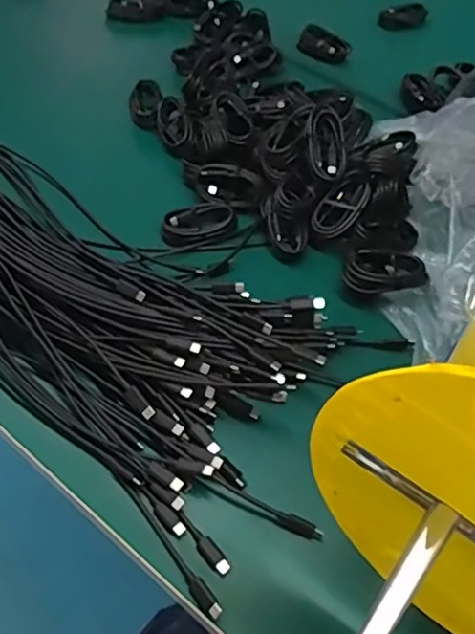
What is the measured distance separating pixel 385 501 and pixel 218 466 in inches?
5.87

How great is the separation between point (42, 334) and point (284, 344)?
7.65 inches

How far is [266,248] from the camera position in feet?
2.01

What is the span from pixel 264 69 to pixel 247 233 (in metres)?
0.28

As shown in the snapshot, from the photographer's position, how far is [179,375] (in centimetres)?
47.6

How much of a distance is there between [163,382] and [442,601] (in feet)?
0.81

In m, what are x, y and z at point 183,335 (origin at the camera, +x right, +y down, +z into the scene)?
(-0.043, 0.015, 0.489)

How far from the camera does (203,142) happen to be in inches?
25.43

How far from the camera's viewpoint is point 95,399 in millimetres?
472

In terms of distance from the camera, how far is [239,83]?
72.9 centimetres

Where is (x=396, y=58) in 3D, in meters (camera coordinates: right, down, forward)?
(0.216, -0.350, 0.865)

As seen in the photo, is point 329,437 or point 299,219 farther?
point 299,219

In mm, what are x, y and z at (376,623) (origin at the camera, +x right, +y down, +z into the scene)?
(56, 124, 240)

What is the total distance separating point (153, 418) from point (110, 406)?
38mm

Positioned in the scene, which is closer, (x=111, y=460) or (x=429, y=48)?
(x=111, y=460)

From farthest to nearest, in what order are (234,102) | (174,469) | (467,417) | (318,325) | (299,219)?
(234,102) → (299,219) → (318,325) → (174,469) → (467,417)

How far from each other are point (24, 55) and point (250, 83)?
415mm

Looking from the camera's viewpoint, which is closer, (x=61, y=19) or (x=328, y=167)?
(x=328, y=167)

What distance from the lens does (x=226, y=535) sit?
42.1 centimetres

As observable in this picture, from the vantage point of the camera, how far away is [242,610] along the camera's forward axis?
0.39 m

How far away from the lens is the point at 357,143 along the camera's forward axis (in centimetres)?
65.7

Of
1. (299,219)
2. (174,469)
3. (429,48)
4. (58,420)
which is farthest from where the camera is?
(429,48)

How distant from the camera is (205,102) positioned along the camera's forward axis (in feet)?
2.29
